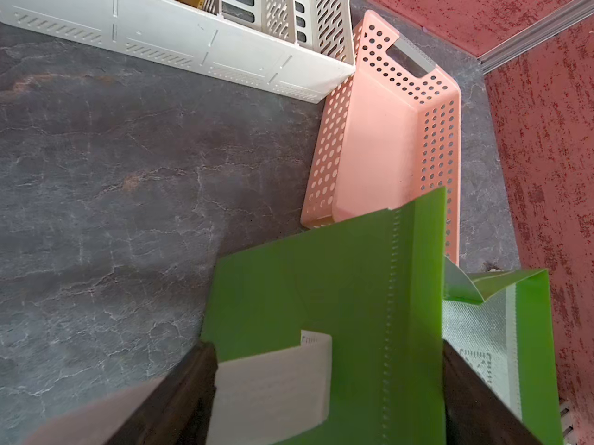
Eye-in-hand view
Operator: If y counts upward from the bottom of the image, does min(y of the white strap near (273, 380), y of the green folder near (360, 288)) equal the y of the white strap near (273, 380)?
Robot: yes
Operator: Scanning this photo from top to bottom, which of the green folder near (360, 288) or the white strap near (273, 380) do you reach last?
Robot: the white strap
